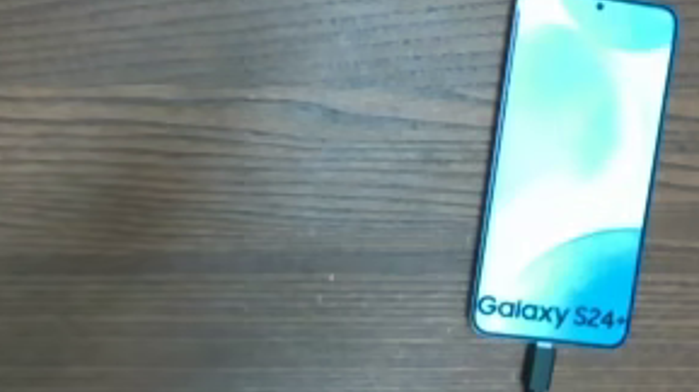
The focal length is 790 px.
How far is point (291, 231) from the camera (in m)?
0.35
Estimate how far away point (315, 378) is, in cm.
36.1
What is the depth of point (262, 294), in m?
0.35
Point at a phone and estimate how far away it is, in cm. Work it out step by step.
Position in the image: (593, 42)
Endpoints: (494, 157), (652, 180)
Size in the image = √((652 − 494)² + (180 − 157)²) = 160 px
Actual size ≈ 7.5 cm
Depth = focal length × actual size ÷ size in the image = 790 × 7.5 ÷ 160 = 37.0 cm
